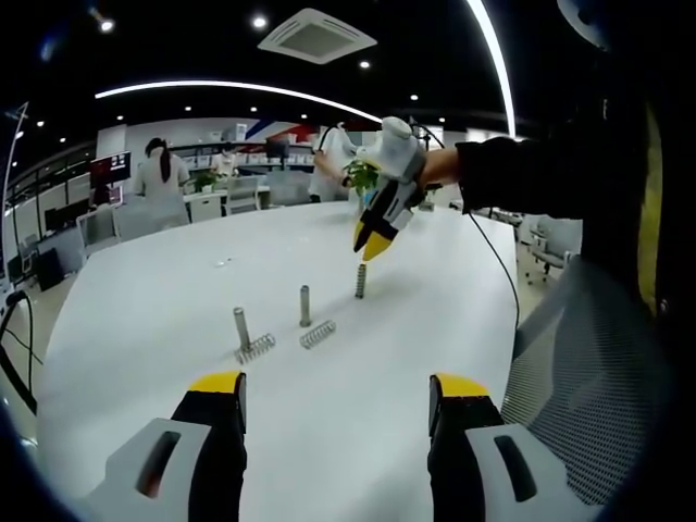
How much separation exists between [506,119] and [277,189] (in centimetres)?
468.1

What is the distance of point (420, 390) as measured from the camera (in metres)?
0.210

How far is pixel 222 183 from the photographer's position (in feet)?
9.779

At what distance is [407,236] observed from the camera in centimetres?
79.7

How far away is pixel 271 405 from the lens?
188 millimetres

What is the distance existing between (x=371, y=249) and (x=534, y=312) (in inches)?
11.82

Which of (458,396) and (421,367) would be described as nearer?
(458,396)

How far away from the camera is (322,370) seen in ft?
0.781

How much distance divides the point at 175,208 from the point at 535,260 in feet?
17.264

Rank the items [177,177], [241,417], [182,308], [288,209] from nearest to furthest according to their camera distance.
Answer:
[241,417], [182,308], [288,209], [177,177]

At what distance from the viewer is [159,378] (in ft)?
0.593

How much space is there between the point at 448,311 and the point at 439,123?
6.094 m

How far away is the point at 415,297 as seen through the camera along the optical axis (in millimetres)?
396

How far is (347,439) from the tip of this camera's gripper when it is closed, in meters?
0.098

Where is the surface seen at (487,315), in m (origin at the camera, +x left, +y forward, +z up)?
(-0.254, 0.341, -0.081)

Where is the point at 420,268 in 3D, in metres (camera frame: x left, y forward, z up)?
(-0.184, 0.524, 0.004)

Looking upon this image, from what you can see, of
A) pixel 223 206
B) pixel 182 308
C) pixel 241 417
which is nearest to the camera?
pixel 241 417

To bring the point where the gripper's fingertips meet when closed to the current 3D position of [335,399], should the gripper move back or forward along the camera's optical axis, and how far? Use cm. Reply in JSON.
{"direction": "forward", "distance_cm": 8.5}

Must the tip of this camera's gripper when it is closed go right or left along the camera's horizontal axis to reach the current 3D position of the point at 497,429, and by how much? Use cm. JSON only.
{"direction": "right", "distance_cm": 5.1}

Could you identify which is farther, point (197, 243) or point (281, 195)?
point (281, 195)

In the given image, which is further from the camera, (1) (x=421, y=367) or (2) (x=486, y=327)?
(2) (x=486, y=327)

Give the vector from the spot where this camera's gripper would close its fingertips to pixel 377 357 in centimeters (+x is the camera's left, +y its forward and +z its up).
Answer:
(-3.9, 14.5, -4.6)

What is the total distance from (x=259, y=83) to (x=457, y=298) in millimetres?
4746

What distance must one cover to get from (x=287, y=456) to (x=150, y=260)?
0.641 m

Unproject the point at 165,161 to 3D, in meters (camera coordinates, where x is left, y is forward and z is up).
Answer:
(1.683, 1.532, 1.032)

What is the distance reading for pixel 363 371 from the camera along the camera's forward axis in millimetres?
239

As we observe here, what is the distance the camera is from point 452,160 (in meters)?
0.276
